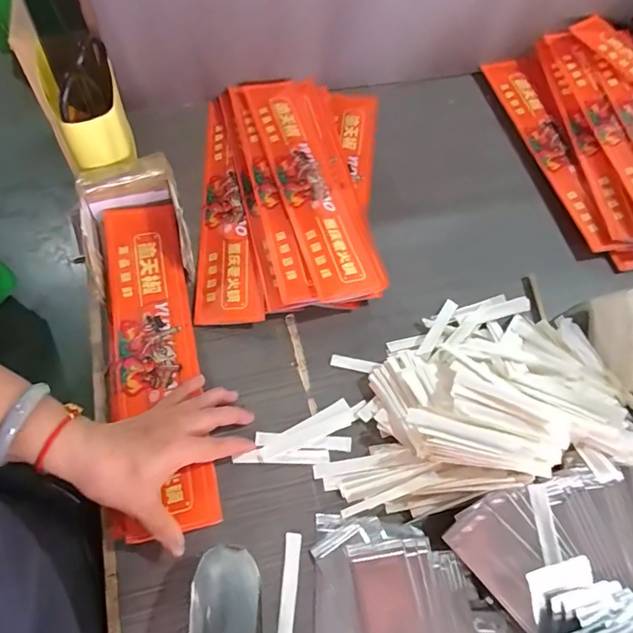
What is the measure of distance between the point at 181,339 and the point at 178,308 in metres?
0.036

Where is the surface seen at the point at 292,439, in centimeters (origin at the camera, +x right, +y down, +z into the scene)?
(-2.4, 11.7, 44.7)

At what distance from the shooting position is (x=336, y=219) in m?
0.521

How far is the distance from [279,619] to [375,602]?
8.0 cm

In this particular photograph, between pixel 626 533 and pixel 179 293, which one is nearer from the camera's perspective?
pixel 626 533

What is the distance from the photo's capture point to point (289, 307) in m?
0.488

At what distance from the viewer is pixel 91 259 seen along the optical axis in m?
0.467

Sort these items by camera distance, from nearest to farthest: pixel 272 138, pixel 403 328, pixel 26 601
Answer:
pixel 26 601 → pixel 403 328 → pixel 272 138

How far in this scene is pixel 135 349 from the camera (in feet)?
1.472

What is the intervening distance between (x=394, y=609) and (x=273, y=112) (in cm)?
55.1

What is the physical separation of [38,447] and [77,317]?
92.7 centimetres

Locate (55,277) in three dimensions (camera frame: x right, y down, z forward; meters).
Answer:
(-0.725, -0.110, 1.236)

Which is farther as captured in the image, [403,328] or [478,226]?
[478,226]

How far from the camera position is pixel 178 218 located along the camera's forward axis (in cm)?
48.1

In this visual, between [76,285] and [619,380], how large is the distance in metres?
1.179

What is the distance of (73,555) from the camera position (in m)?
0.403

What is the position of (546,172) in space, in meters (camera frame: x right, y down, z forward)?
(0.297, -0.187, 0.621)

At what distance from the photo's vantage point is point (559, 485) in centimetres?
39.4

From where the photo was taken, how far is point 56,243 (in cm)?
123.3

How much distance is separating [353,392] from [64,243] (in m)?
1.090

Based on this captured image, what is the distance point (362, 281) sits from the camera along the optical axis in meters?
0.484

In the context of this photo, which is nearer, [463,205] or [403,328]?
[403,328]

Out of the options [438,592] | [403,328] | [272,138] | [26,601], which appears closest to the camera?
[26,601]
